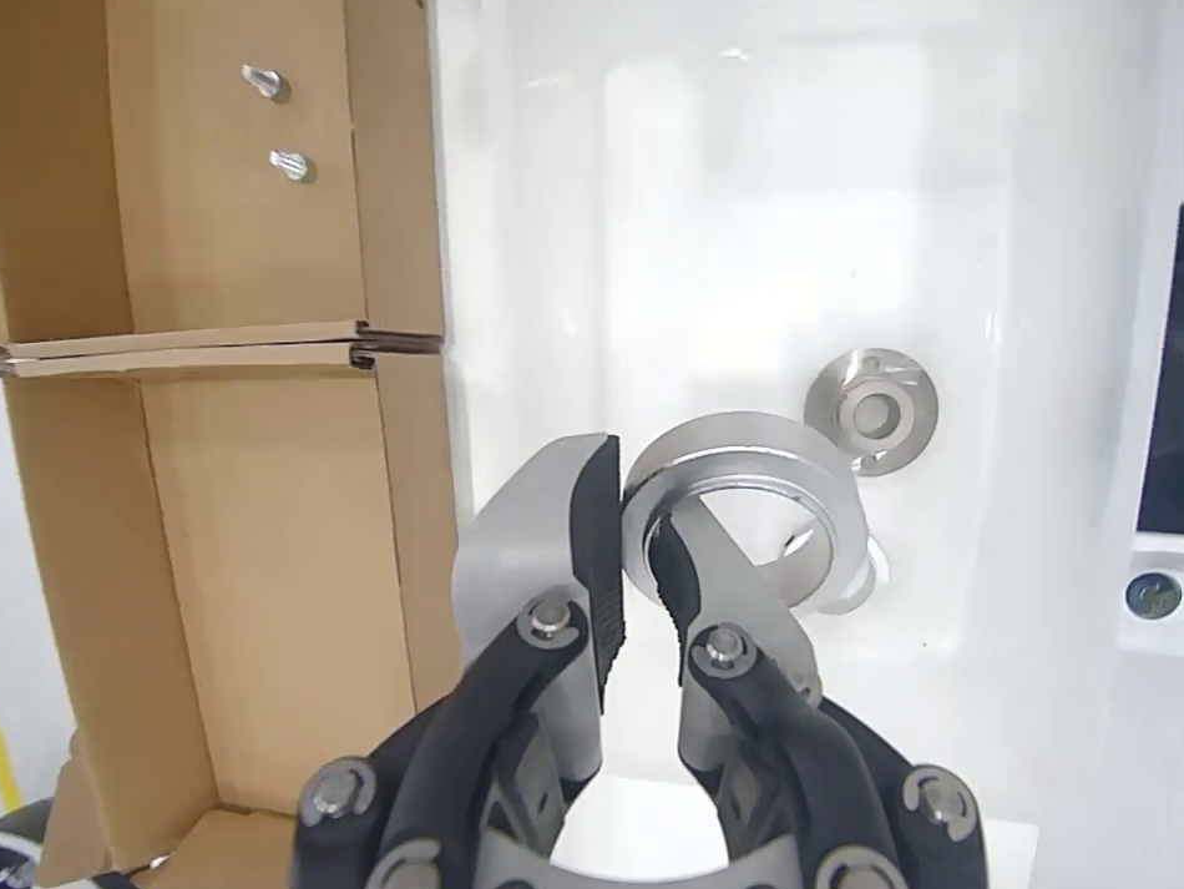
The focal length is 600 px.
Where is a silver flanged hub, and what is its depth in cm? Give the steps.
Position in the image: (876, 403)
Edge pixels: (831, 361), (919, 453)
Apparent span = sqrt((919 - 831)^2 + (453 - 361)^2) = 127 px
Real span: about 5.5 cm
Depth = focal length * real span / apparent span = 600 * 5.5 / 127 = 26.0 cm
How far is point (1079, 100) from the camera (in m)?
0.226
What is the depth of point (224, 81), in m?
0.295
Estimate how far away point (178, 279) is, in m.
0.324
